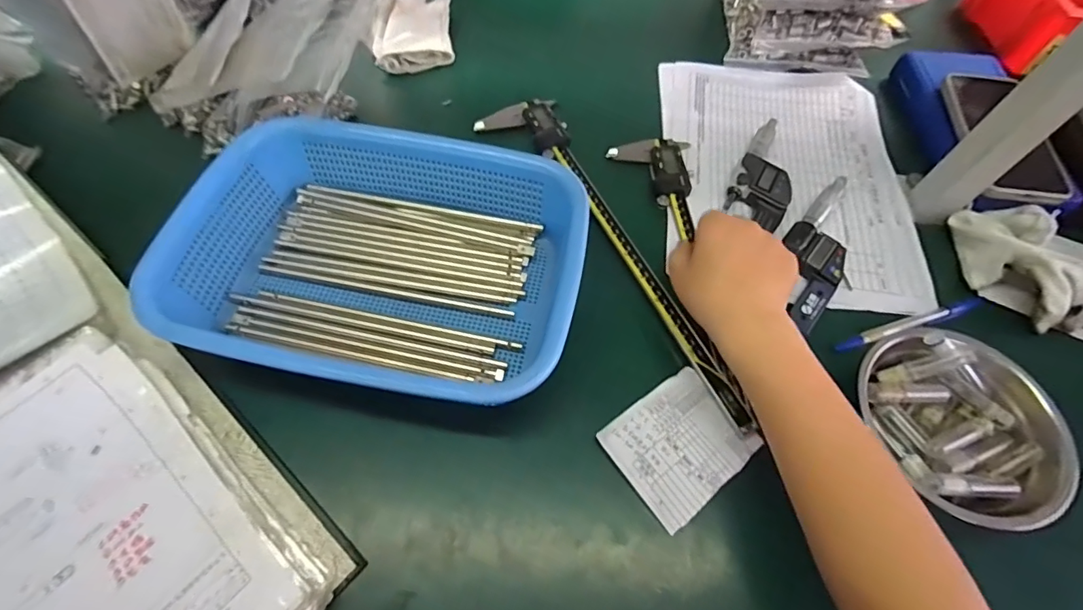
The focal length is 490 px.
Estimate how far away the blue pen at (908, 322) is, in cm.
39.9
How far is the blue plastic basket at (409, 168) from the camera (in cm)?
38.0
